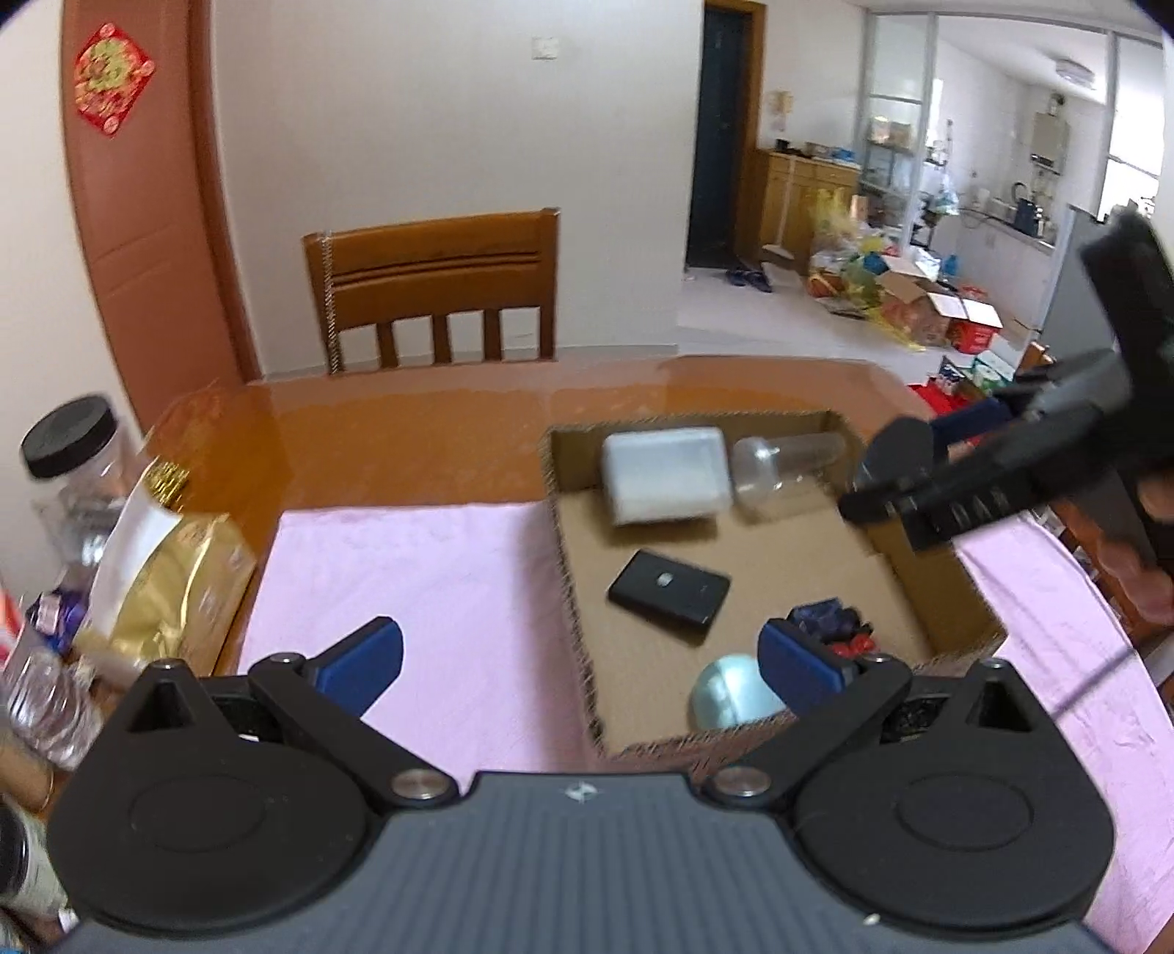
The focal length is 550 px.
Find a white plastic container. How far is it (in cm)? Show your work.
Pixel: (658, 475)
Edges: (604, 480), (727, 469)
Size in pixels = √((727 - 604)² + (480 - 469)²) = 123 px
Actual size ≈ 8.8 cm
Distance from the camera = focal length × actual size / size in pixels = 550 × 8.8 / 123 = 39.3 cm
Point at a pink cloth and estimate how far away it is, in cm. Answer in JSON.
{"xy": [486, 693], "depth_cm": 30.4}
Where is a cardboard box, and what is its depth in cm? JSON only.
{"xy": [915, 306], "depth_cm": 255.6}
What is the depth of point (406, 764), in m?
0.064
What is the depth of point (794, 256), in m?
3.407
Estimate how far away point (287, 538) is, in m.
0.389
